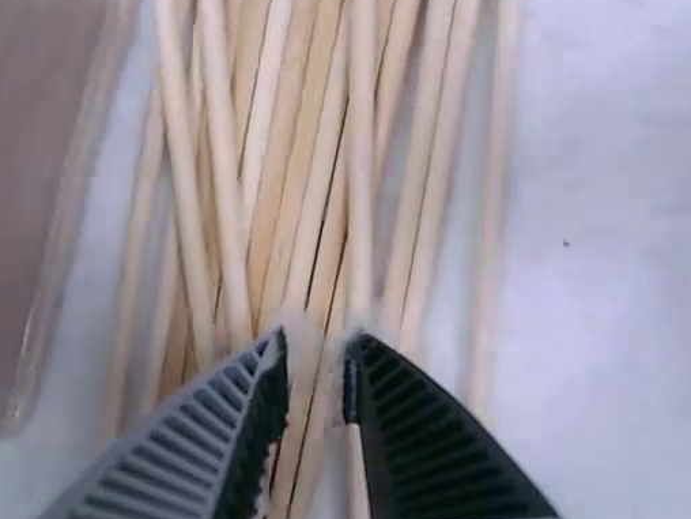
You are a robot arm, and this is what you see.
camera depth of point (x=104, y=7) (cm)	13.2
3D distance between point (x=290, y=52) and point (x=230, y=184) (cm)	3.3
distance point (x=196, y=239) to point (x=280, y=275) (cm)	2.2
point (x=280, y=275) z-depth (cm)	15.0
